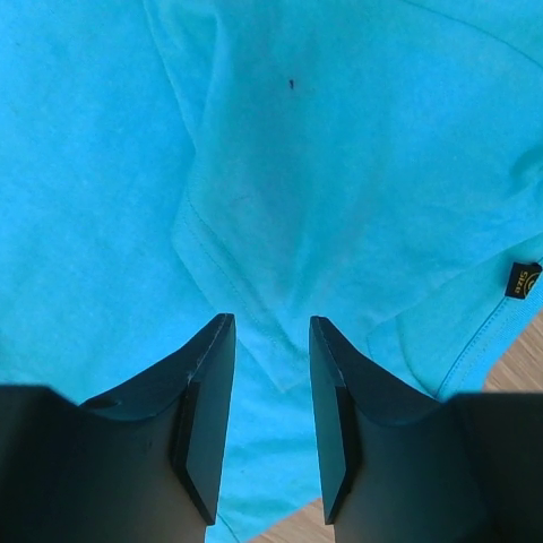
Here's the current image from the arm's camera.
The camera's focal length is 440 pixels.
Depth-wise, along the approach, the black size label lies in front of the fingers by four centimetres.
